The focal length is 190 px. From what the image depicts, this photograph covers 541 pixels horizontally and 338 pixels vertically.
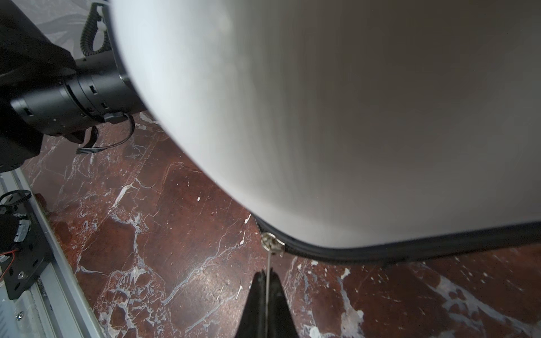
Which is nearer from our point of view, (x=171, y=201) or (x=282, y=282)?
(x=282, y=282)

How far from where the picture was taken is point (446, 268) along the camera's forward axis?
0.16m

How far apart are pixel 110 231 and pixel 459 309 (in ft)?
1.30

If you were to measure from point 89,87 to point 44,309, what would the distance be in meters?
0.30

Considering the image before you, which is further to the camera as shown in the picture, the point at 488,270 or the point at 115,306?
the point at 115,306

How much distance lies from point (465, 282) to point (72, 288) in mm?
444

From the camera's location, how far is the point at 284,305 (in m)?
0.07

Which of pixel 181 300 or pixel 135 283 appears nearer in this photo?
pixel 181 300

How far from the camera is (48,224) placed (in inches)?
12.78

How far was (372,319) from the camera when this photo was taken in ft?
0.52

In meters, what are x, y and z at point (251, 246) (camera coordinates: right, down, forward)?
(-0.013, 0.078, 0.209)

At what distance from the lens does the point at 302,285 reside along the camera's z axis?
18.1cm

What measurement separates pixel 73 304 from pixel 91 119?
23.8 cm

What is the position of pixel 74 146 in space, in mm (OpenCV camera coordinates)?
(-381, -45, 384)

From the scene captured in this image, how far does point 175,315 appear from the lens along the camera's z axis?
0.21 metres

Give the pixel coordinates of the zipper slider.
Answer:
(272,241)

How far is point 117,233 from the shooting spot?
27.2cm

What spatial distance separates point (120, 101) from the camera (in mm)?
189
